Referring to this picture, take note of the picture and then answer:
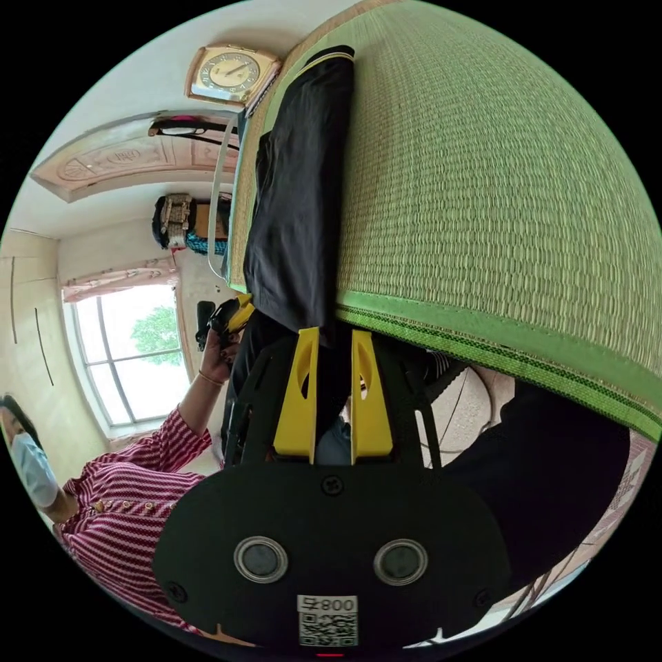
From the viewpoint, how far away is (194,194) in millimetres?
1589

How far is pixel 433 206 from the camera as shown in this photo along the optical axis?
0.140m

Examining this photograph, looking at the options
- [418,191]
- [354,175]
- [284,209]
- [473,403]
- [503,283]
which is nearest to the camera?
[503,283]

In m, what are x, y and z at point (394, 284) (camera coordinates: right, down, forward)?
(0.061, -0.054, 0.189)

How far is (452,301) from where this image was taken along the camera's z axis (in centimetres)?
14.3

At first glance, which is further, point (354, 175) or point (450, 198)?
point (354, 175)

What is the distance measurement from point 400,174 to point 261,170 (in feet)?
1.586

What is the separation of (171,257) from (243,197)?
269.2 cm

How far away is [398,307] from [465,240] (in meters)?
0.090

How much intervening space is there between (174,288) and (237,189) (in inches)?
105.43

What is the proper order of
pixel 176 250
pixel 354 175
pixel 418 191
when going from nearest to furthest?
pixel 418 191 → pixel 354 175 → pixel 176 250

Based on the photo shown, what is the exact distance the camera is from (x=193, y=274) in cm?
251.2

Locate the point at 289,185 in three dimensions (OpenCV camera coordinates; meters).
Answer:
(-0.084, -0.283, 0.294)

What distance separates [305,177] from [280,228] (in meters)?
0.121

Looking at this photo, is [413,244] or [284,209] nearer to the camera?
[413,244]

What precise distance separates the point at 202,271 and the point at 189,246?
0.480 metres

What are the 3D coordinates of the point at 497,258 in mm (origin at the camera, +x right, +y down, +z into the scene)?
(117, -56, 105)

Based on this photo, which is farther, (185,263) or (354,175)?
(185,263)

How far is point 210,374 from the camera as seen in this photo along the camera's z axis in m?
0.464

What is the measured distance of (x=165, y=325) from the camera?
8.515 ft

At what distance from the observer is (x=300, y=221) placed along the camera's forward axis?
0.281 meters

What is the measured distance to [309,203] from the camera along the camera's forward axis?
9.86 inches

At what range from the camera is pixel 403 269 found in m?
0.178
